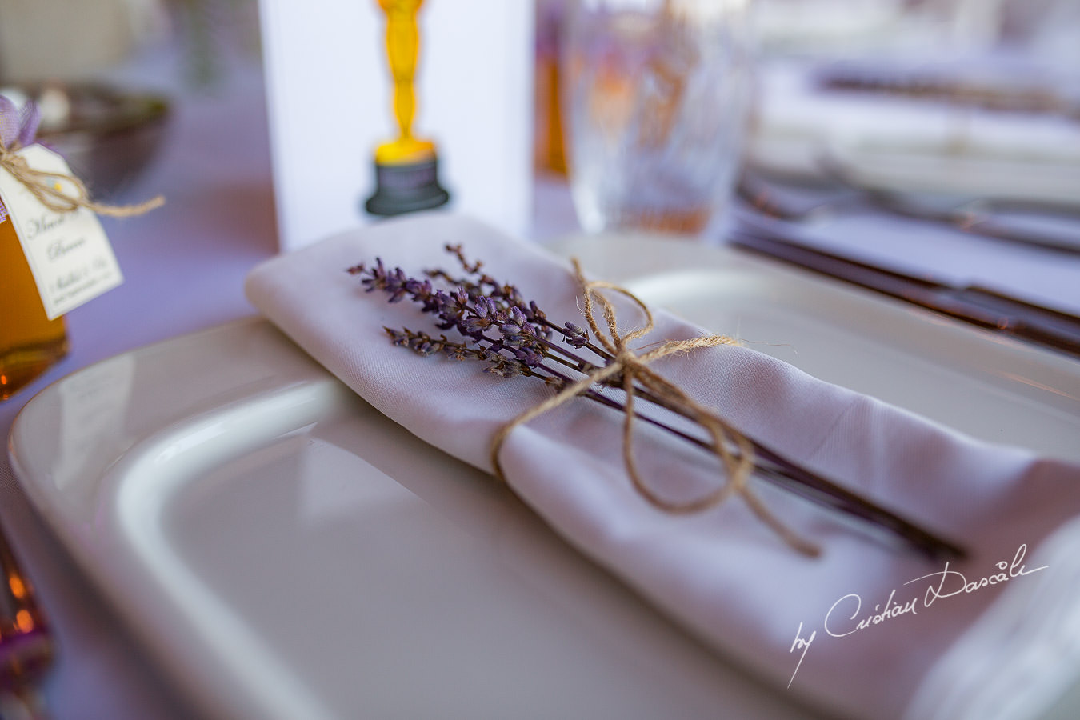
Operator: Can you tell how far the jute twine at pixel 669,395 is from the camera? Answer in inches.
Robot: Close to 8.3 inches.
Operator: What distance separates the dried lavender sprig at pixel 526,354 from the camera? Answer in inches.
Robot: It's roughly 9.0 inches from the lens.
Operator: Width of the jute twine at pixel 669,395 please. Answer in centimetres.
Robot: Probably around 8.0 centimetres.
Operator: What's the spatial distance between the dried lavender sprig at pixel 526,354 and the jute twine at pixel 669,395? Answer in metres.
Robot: Around 0.037 metres.
